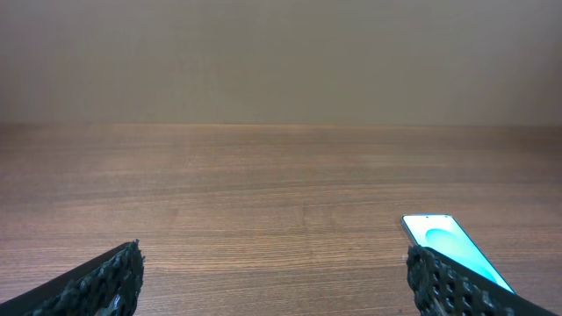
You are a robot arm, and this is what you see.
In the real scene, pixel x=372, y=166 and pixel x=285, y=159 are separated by 15 centimetres, point to point.
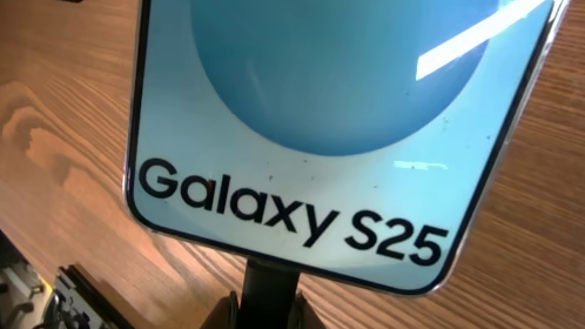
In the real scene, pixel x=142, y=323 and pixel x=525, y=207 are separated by 38 centimetres, point to point.
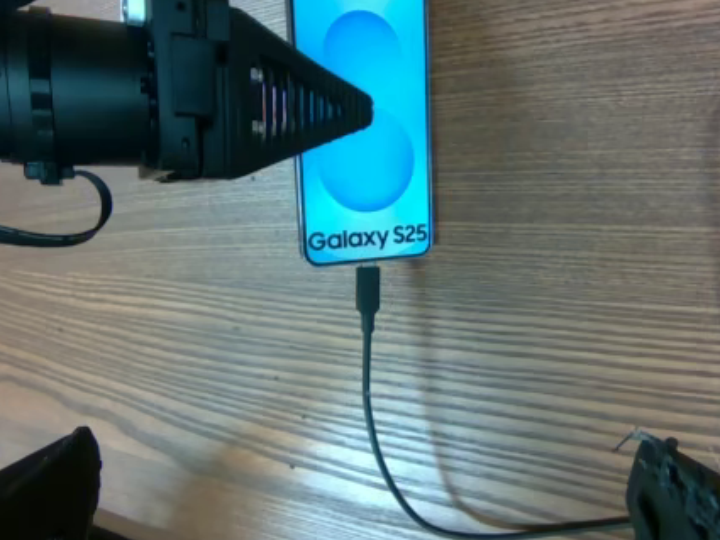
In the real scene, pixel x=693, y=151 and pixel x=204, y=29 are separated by 20 centimetres, point to point.
